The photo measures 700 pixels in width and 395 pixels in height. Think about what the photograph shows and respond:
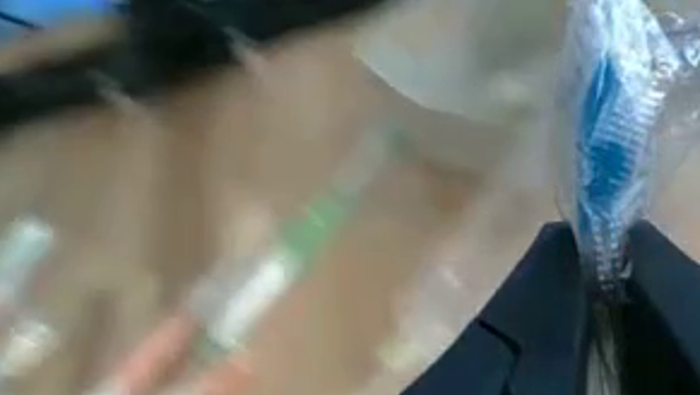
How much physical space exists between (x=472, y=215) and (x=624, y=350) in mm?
353

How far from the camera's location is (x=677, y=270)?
0.082m

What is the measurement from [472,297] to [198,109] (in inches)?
12.25

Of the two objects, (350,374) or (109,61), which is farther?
(109,61)

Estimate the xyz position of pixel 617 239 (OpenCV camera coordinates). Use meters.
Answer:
(0.032, 0.005, 0.092)

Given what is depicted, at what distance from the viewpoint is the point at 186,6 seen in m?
0.640

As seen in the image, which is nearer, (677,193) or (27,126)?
(677,193)

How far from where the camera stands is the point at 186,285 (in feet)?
1.580

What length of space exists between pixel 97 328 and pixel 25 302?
2.65 inches

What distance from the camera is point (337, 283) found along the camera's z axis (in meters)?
0.438

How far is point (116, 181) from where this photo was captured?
589 mm

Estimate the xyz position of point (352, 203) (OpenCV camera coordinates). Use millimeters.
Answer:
(4, 3, 481)

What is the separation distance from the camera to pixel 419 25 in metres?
0.487

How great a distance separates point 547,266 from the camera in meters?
0.086

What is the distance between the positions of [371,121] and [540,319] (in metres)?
0.464

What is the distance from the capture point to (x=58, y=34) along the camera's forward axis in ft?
2.587

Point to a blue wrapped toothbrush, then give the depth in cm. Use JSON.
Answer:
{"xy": [604, 140], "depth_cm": 9.0}

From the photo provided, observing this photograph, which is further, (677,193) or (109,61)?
(109,61)
